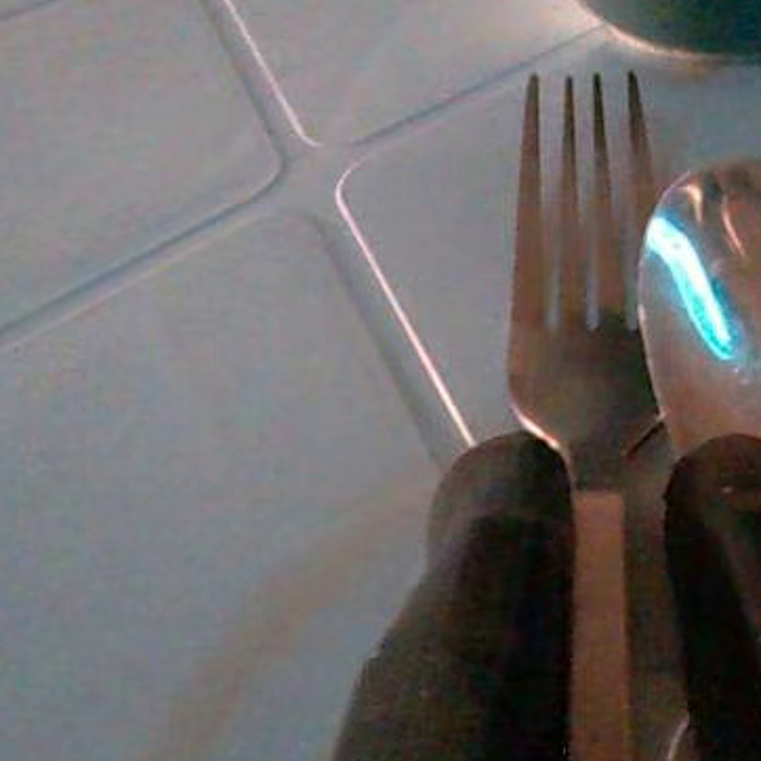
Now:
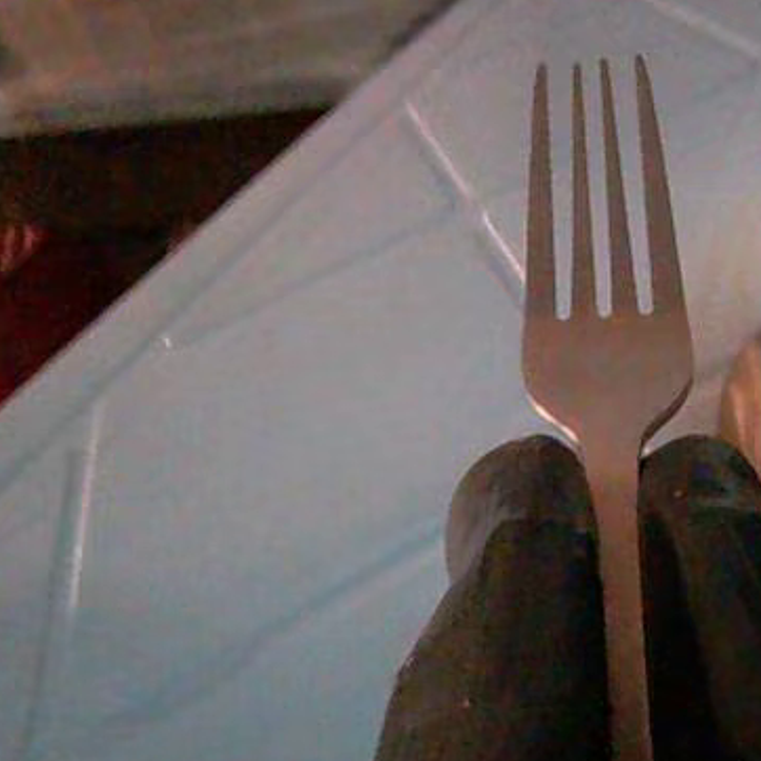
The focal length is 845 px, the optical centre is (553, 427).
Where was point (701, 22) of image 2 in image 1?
out of view
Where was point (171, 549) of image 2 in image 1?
out of view
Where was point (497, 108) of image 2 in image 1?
out of view
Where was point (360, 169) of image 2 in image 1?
out of view
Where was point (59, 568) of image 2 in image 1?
out of view
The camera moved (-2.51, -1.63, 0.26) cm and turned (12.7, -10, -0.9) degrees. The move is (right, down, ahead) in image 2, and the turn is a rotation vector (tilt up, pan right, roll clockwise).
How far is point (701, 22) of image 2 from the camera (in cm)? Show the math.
In image 1: out of view, so can't triangulate
Depth by eye ≈ 28.5 cm
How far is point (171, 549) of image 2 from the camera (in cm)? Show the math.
In image 1: out of view, so can't triangulate
Depth by eye ≈ 15.1 cm
